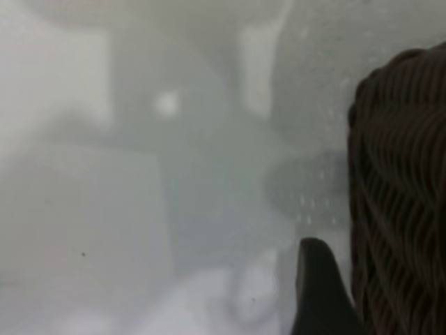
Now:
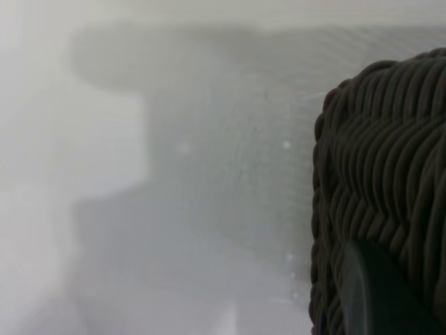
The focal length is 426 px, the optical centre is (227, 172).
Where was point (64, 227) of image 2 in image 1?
[75, 83]
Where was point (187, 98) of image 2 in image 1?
out of view
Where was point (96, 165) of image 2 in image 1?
[145, 18]
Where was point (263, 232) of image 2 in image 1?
[307, 178]
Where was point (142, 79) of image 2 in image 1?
out of view
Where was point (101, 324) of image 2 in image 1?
[80, 224]
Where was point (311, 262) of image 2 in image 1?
[344, 230]
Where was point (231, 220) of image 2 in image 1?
[278, 151]
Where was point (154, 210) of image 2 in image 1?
[195, 105]
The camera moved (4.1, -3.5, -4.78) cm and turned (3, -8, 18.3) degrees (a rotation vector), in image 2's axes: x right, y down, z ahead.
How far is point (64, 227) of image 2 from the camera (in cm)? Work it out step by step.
Match in image 1: (75, 83)
Lens distortion: small
Corrected for the turn = (75, 83) rotated by (-3, 8, -18.3) degrees = (124, 149)
Disparity in y = 149 - 227 = -78 px
Pixels from centre = 149 - 172 = -23 px
Depth = (focal length × move down - pixels from centre × move ahead) / disparity = (426 × (-3.5) - (-23) × (-4.78)) / (-78) = (-1491 - 109.94) / (-78) = -1600.94 / (-78) = 20.5 cm
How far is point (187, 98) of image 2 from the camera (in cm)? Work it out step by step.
Match in image 1: out of view, so can't triangulate
Depth ≈ 20.8 cm
